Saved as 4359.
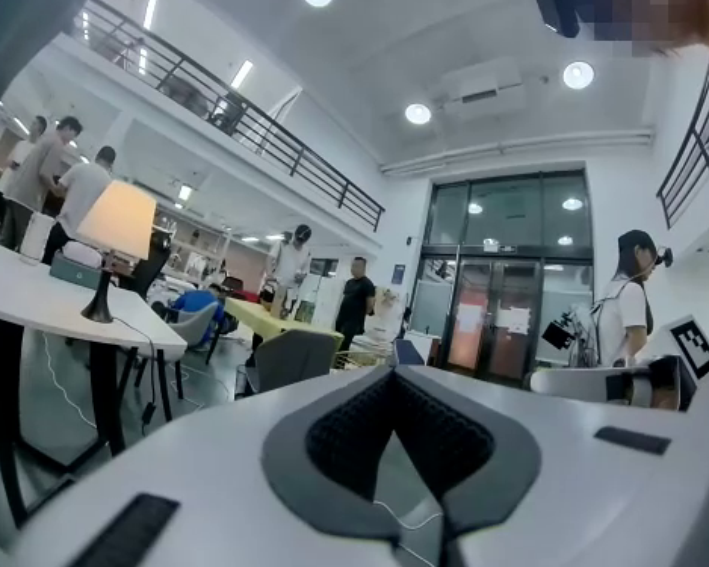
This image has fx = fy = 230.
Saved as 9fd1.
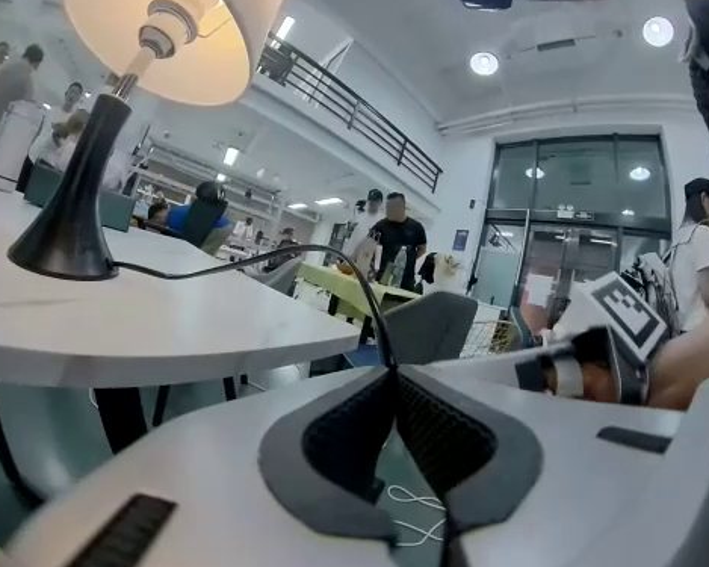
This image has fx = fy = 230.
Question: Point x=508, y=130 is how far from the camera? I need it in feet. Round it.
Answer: 10 feet

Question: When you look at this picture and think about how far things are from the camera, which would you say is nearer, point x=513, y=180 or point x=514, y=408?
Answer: Point x=514, y=408

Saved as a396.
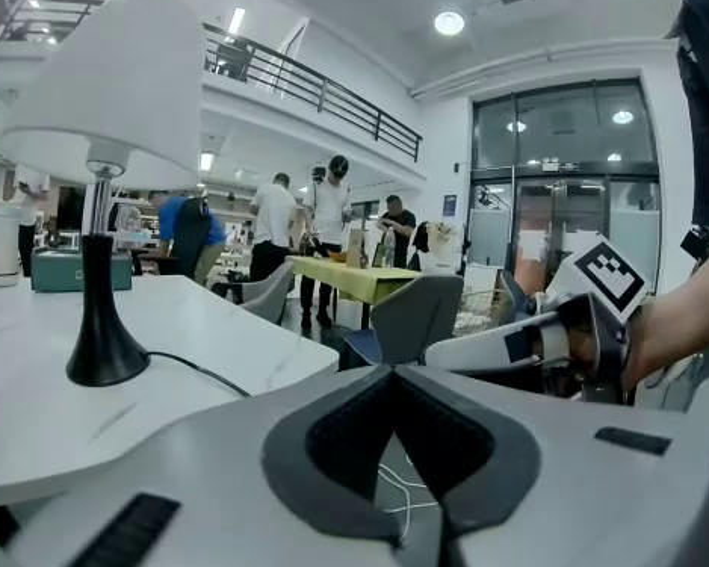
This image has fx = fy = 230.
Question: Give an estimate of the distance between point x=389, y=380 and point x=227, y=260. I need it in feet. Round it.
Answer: 13 feet

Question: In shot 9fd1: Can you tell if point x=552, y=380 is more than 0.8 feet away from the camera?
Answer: No

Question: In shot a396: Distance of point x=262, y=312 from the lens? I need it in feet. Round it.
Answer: 3 feet

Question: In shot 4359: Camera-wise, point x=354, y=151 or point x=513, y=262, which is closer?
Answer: Point x=513, y=262

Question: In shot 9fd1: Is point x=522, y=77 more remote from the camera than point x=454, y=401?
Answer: Yes

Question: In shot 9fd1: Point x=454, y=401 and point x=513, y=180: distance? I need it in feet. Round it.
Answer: 15 feet

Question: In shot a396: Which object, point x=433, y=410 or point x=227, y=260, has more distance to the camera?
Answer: Point x=227, y=260

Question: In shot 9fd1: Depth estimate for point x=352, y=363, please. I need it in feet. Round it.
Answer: 4 feet

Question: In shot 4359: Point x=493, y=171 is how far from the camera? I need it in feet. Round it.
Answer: 12 feet

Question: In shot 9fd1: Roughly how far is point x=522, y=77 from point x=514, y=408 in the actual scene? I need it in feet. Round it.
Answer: 16 feet

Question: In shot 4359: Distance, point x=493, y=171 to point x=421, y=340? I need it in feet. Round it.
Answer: 12 feet

